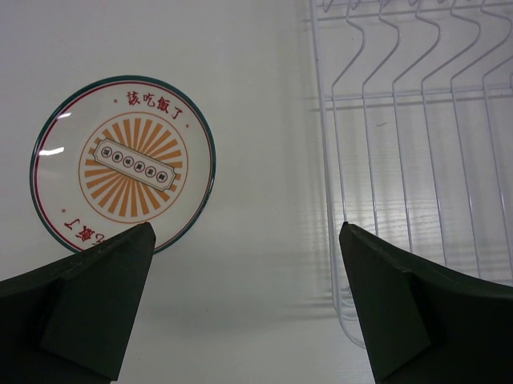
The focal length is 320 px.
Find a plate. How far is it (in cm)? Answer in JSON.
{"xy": [123, 156], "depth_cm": 34.5}
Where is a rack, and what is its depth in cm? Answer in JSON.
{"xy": [414, 72], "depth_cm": 34.4}
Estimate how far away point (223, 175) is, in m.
0.338
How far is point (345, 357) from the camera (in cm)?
30.4
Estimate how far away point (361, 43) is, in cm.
35.2
